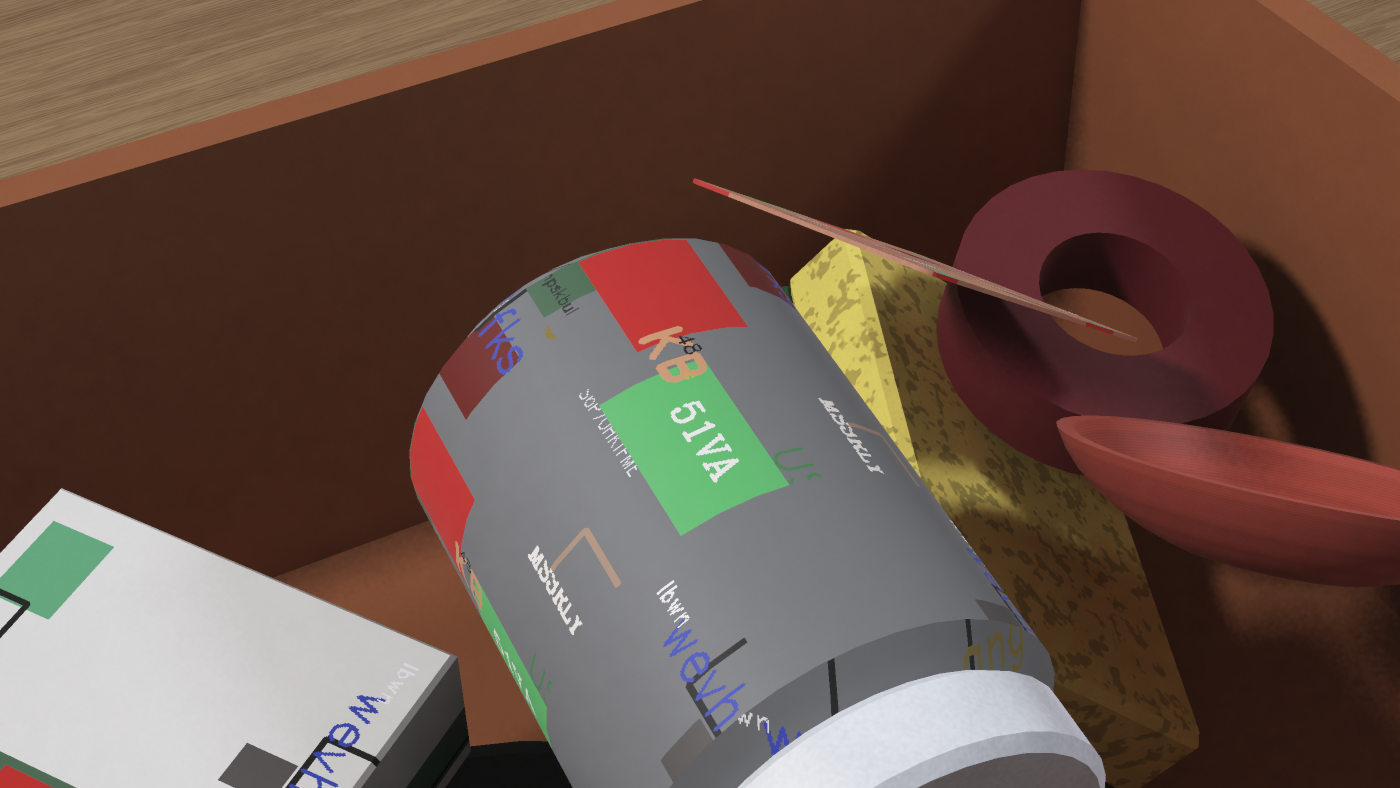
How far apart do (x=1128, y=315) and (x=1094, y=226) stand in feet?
0.290

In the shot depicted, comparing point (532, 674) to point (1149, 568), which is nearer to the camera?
point (532, 674)

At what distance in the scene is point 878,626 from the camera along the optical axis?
1.004 ft

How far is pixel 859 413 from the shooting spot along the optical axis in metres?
0.346

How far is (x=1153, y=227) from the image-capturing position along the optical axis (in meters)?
0.480

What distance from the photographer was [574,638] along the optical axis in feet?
1.065

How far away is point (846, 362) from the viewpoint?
468mm

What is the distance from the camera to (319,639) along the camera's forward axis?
362 millimetres

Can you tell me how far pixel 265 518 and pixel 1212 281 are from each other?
21.2 centimetres

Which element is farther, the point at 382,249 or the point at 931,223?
the point at 931,223

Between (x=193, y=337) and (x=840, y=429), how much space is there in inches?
7.17

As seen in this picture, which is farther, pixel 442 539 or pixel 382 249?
pixel 382 249

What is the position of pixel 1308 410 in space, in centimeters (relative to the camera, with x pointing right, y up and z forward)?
(13.6, -0.4, 50.7)

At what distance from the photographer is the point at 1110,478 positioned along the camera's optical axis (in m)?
0.394

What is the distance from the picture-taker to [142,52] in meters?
2.261

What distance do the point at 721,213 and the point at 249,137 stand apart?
0.119 meters

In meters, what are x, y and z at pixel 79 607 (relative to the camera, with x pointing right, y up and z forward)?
(-0.100, -0.034, 0.367)
